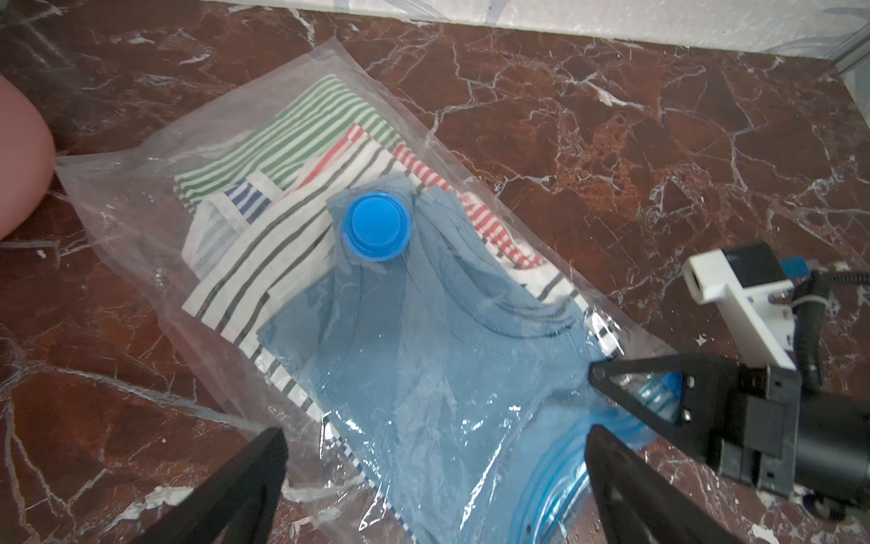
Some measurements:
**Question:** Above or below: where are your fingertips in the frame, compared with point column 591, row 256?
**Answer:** Below

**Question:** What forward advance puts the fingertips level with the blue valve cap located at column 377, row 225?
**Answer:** Around 16.9 cm

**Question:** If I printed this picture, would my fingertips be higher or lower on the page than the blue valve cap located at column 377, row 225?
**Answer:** Lower

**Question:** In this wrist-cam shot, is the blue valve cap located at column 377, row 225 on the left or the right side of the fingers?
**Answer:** Left

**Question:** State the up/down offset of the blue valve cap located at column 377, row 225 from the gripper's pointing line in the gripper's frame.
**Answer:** Up by 0.8 cm

